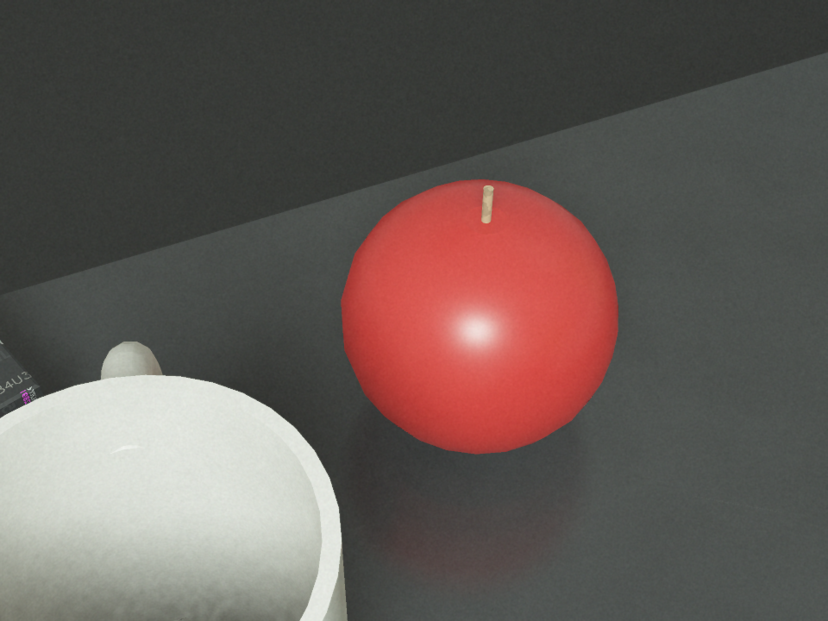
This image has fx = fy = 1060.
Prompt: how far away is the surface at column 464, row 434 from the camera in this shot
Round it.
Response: That's 0.27 m.

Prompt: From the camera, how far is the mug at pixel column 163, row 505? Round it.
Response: 0.21 m.

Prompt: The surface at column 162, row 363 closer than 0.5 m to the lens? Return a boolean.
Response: true

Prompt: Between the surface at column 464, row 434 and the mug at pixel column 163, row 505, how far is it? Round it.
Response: ~0.09 m

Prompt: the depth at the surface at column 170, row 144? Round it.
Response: 1.58 m, roughly.

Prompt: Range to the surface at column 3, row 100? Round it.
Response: That's 1.66 m.

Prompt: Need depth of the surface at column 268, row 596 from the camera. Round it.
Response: Close to 0.23 m.

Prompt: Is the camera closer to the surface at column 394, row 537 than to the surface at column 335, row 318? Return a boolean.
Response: true

